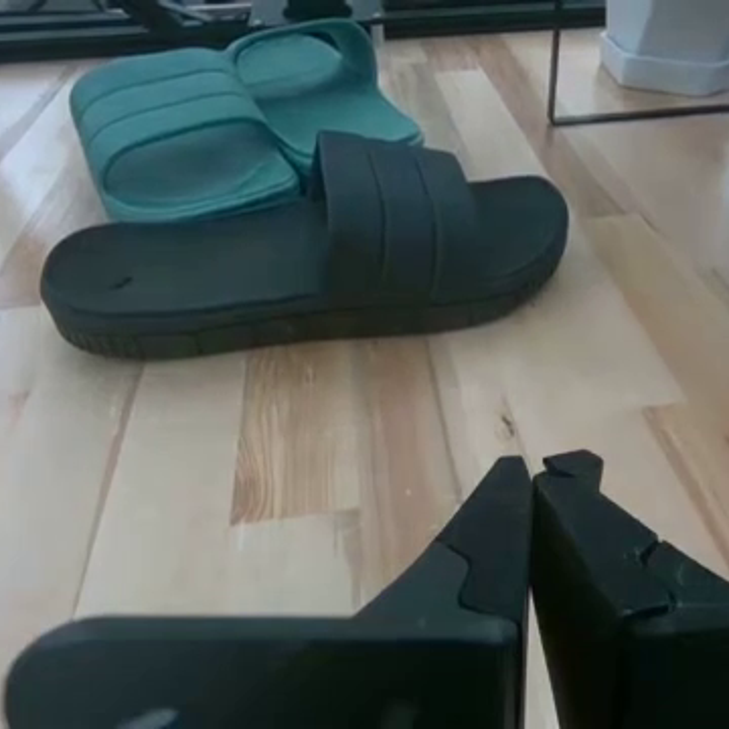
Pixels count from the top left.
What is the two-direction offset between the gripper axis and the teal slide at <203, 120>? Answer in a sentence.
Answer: In the gripper's frame, pointing the fingers straight at the teal slide at <203, 120> calls for a shift of 0.151 meters to the left and 0.056 meters up.
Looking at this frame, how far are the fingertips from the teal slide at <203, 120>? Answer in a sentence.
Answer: The straight-line distance between the gripper tips and the teal slide at <203, 120> is 0.327 meters.
